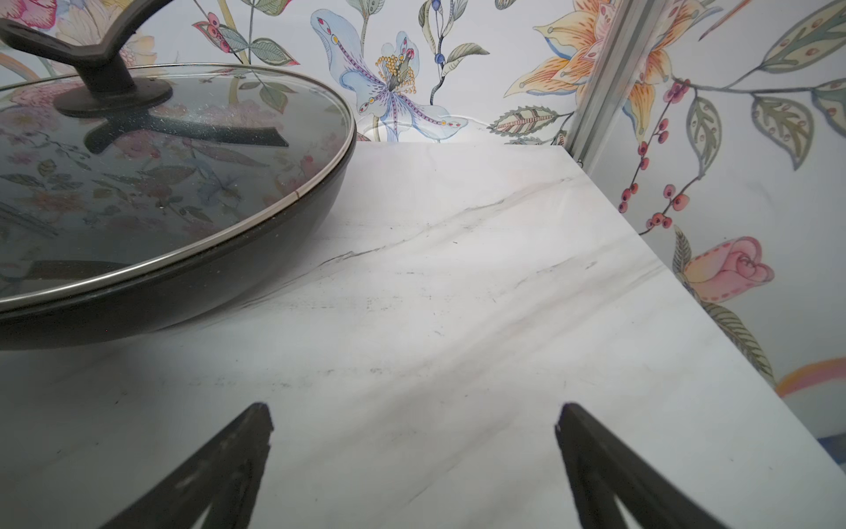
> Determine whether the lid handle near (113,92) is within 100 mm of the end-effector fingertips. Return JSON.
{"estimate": false}
